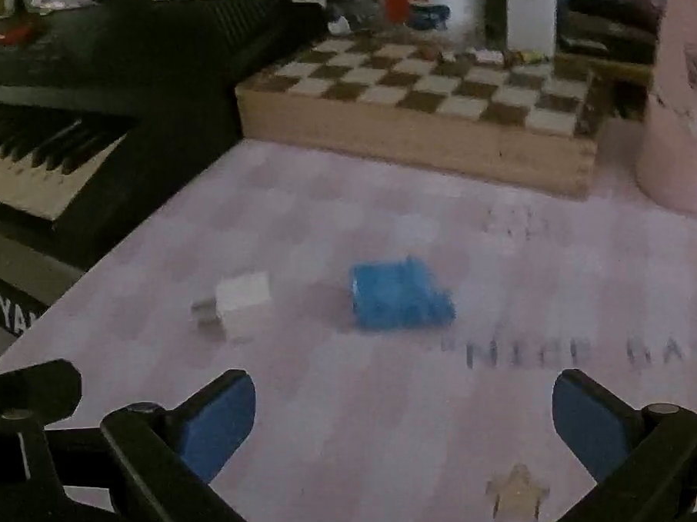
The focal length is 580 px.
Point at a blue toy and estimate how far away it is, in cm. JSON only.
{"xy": [399, 294], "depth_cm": 28.5}
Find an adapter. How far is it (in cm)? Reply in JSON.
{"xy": [239, 304], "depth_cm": 27.8}
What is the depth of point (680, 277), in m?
0.311
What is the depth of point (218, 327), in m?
0.299
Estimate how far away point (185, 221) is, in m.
0.379
